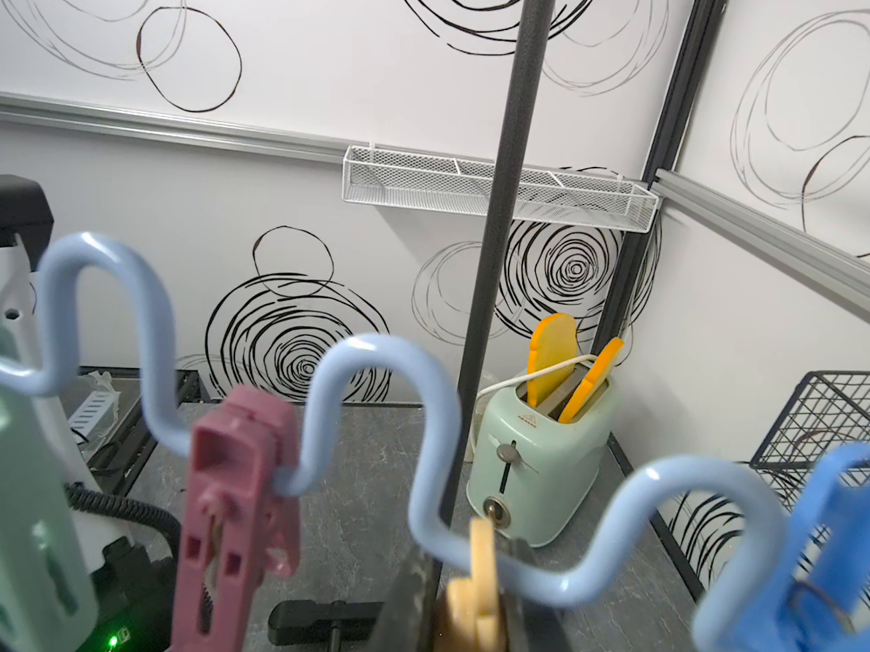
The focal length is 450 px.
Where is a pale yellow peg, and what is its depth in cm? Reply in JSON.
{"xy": [480, 570], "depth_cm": 7.9}
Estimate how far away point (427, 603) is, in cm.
7.7
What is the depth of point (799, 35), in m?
0.51
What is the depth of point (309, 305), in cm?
74.7
